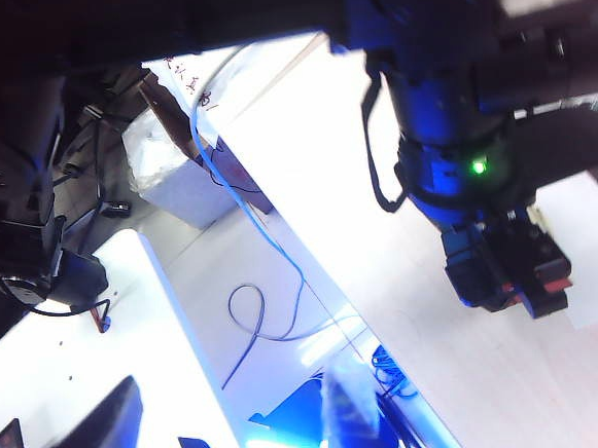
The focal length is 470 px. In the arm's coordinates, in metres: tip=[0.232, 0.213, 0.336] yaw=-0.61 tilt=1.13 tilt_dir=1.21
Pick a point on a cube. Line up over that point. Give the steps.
Cube: pixel (558, 285)
Spot straight below the gripper: below the picture
Offset right in the picture ≈ 0.073 m
Offset up in the picture ≈ 0.070 m
Picture right, in the arm's axes = (cos(yaw), sin(yaw)) = (cos(-0.61), sin(-0.61)) = (0.820, -0.573)
Picture up, in the arm's axes = (-sin(yaw), cos(yaw)) = (0.573, 0.820)
Move = offset right × picture right + offset up × picture up = 0.073 × (0.820, -0.573) + 0.070 × (0.573, 0.820) = (0.100, 0.016) m
Target = tip + move = (0.232, 0.213) + (0.100, 0.016) = (0.332, 0.229) m
Length of the move = √(0.100² + 0.016²) = 0.101 m
Lined up before the move (within 0.02 m)? 0.101 ≥ 0.02, so no
